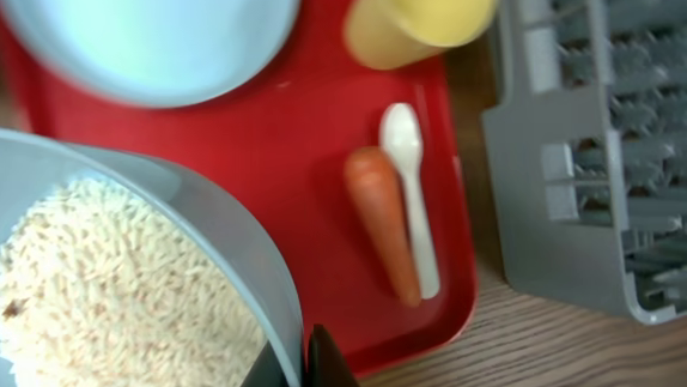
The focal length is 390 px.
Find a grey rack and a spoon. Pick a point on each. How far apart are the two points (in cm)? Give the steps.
Grey rack: at (587, 122), depth ≈ 25.2 cm
Spoon: at (401, 131), depth ≈ 30.0 cm
Difference in the image plane ≈ 11.0 cm
Depth difference = 30.0 − 25.2 = 4.8 cm
Total distance = √(difference in the image plane² + depth difference²) = √(11.0² + 4.8²) = 12.0 cm
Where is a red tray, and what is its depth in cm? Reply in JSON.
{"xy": [268, 138], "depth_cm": 28.7}
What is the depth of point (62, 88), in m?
0.253
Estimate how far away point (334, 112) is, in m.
0.298
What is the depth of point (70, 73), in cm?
23.8
